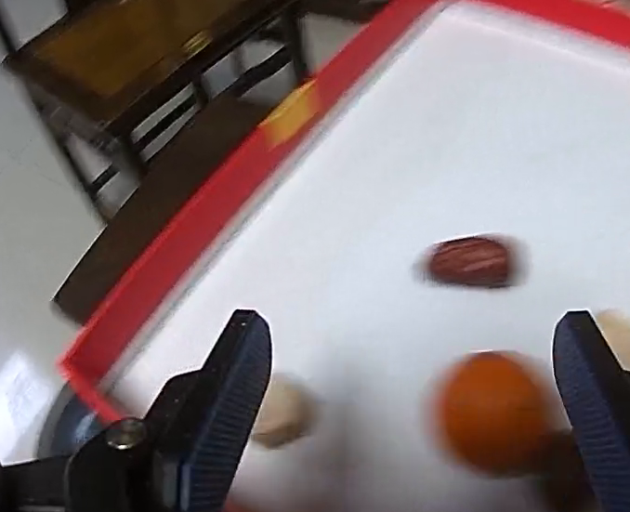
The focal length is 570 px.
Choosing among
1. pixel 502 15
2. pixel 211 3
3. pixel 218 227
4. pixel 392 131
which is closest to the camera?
pixel 218 227

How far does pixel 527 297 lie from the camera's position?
0.593 ft

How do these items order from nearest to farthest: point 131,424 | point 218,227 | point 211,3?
point 131,424 < point 218,227 < point 211,3

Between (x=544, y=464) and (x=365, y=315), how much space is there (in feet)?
0.249

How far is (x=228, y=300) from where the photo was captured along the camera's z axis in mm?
198

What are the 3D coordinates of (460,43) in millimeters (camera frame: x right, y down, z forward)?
(71, -105, 263)

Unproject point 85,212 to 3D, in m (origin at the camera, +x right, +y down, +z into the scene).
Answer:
(-0.579, -0.092, 1.360)

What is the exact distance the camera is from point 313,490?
0.518 feet

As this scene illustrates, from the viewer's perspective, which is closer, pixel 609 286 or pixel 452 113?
pixel 609 286

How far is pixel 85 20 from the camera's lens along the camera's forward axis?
935 millimetres

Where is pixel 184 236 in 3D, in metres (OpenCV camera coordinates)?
(-0.044, -0.006, 0.192)

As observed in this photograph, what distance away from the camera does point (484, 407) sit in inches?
5.25

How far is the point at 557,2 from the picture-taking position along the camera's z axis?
0.802ft

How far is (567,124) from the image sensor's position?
0.223 meters

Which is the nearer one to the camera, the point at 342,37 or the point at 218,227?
the point at 218,227

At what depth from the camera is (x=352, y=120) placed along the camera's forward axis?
0.789 ft

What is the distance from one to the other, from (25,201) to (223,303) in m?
1.460

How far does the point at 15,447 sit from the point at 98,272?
677 millimetres

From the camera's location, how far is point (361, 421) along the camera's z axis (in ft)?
0.549

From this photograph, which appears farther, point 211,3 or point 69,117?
point 211,3

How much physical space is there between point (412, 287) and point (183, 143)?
1.883 ft

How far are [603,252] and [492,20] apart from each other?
15.1 centimetres

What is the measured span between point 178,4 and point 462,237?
35.14 inches
